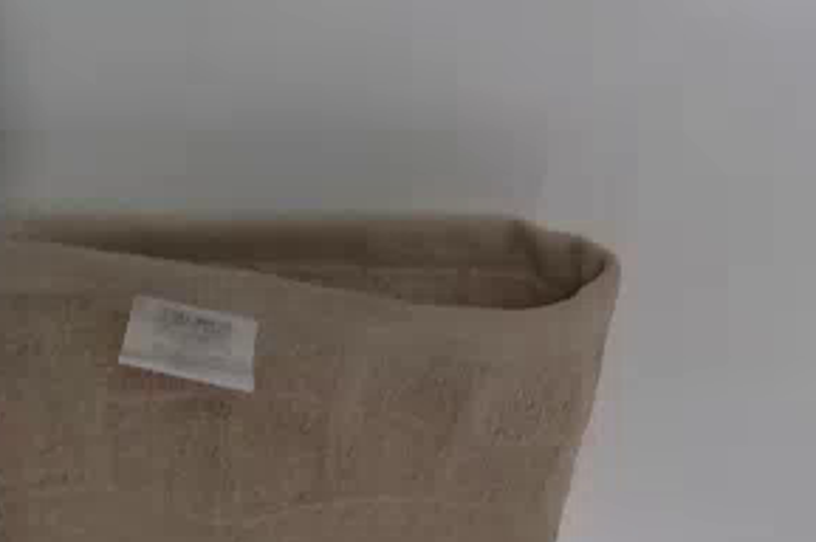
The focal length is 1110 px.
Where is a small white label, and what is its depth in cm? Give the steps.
Pixel: (182, 342)
Endpoints: (128, 330), (252, 356)
Size in pixels = √((252 − 128)² + (356 − 330)²) = 127 px
Real size ≈ 2.9 cm
Depth = focal length × real size ÷ size in pixels = 1110 × 2.9 ÷ 127 = 25.3 cm
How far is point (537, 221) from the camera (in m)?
0.284
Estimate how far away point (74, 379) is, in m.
0.259
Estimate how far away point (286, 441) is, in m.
0.281
